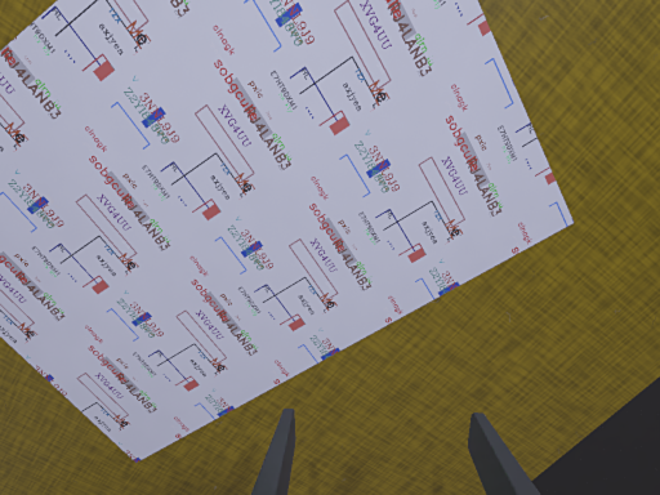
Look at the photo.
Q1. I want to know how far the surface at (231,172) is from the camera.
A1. 168 mm

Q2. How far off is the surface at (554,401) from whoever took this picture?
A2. 212 mm

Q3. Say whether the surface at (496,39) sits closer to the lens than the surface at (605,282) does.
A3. yes

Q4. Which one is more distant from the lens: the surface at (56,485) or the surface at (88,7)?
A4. the surface at (56,485)

